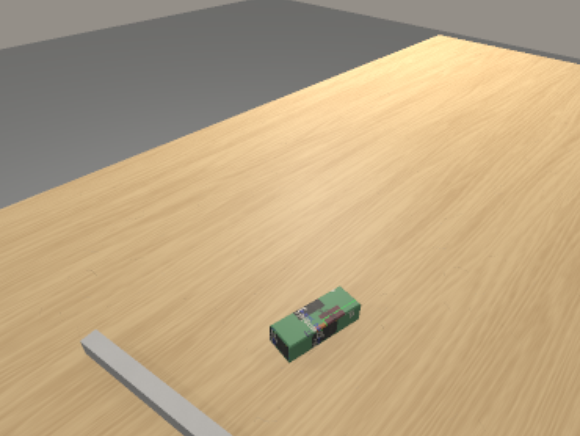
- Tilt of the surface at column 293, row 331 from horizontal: 1 degree
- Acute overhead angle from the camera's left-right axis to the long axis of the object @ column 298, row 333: 37 degrees
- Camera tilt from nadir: 53 degrees
